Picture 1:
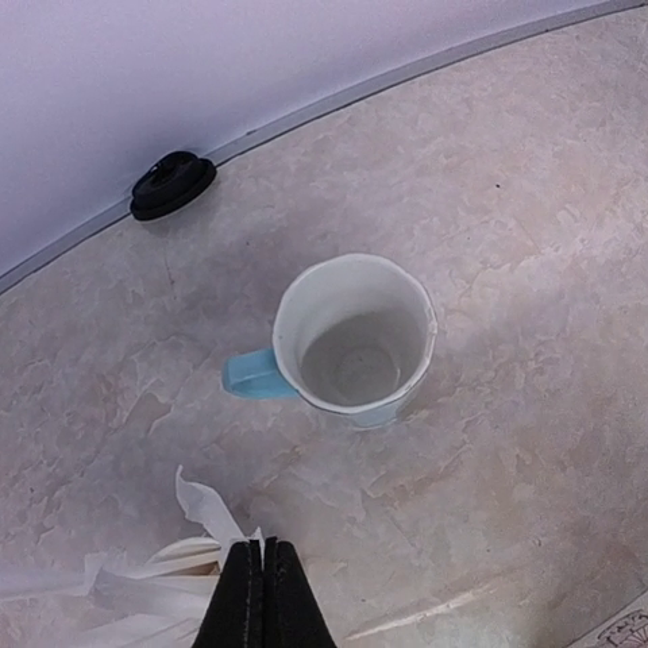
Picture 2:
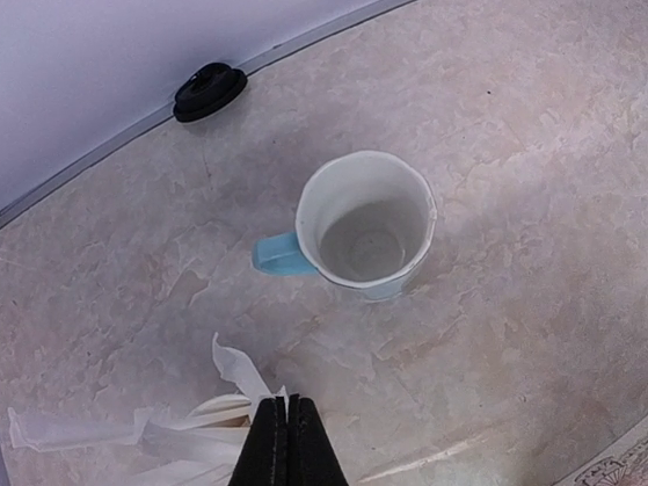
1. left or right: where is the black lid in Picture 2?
left
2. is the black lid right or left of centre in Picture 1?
left
